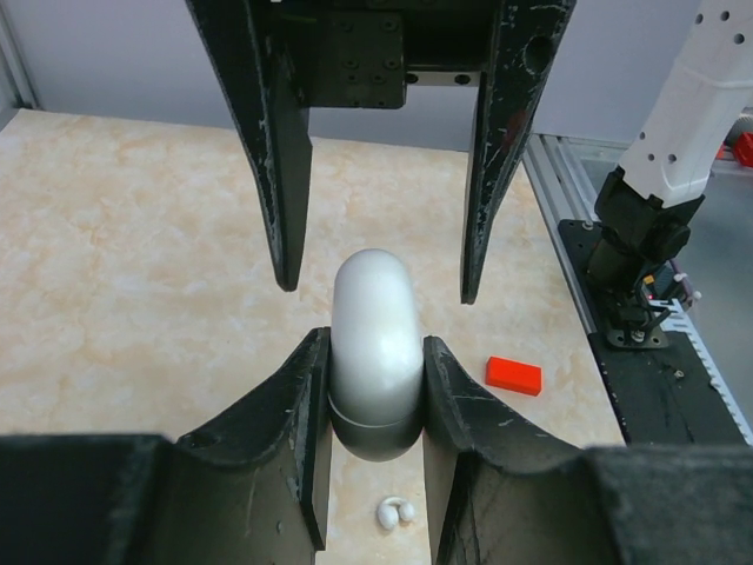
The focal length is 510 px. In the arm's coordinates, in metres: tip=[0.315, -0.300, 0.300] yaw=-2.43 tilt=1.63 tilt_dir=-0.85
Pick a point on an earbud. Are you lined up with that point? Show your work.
Earbud: pixel (394, 511)
Where the gripper would land if lowered vertically: (376, 348)
Error right in the image ≈ 0.032 m
Error up in the image ≈ 0.049 m (as if seen from straight overhead; perspective puts the point's pixel below the landing spot)
Image right, in the arm's axes = (cos(yaw), sin(yaw)) = (cos(-2.43), sin(-2.43)) = (-0.757, -0.653)
Image up, in the arm's axes = (-sin(yaw), cos(yaw)) = (0.653, -0.757)
Move = error right × image right + error up × image up = 0.032 × (-0.757, -0.653) + 0.049 × (0.653, -0.757) = (0.008, -0.058) m
Target = tip + move = (0.315, -0.300) + (0.008, -0.058) = (0.323, -0.358) m
Length of the move = √(0.008² + (-0.058)²) = 0.059 m
Lined up (within 0.02 m)? 0.059 ≥ 0.02, so no
